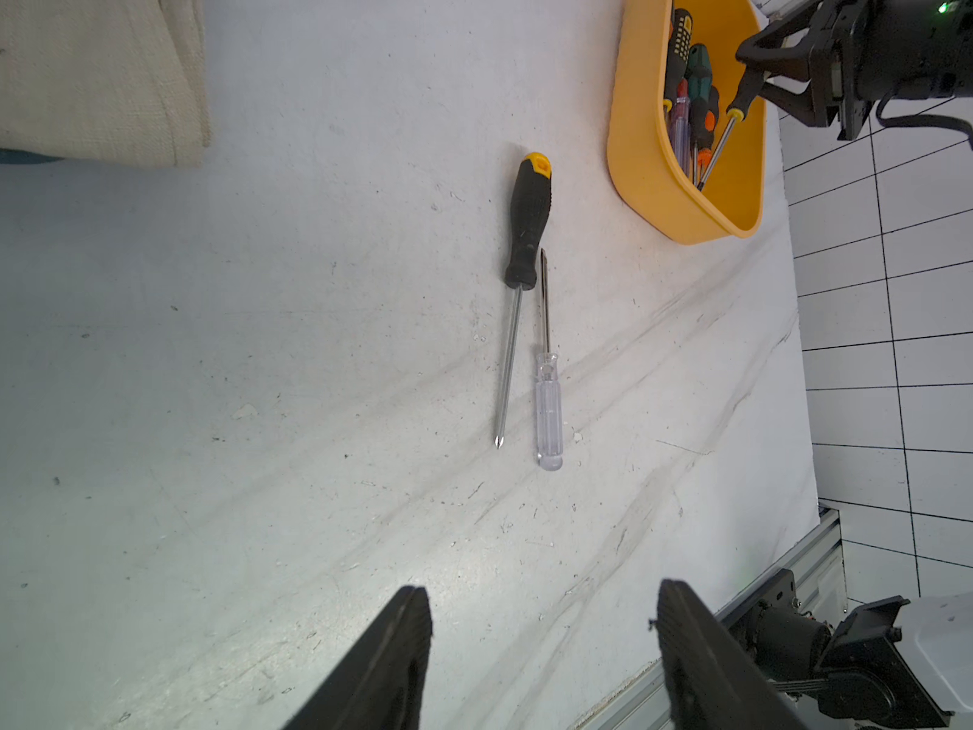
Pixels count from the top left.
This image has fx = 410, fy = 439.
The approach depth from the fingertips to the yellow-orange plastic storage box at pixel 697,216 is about 0.291 meters.
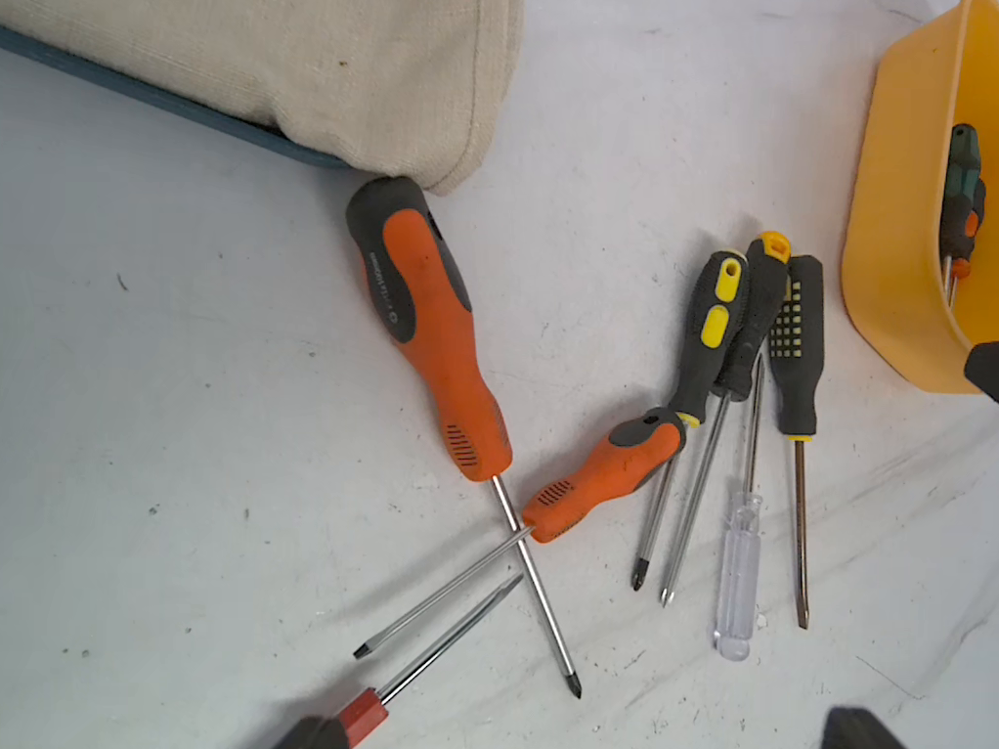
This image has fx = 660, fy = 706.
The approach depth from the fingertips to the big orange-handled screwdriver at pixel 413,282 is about 0.134 meters.
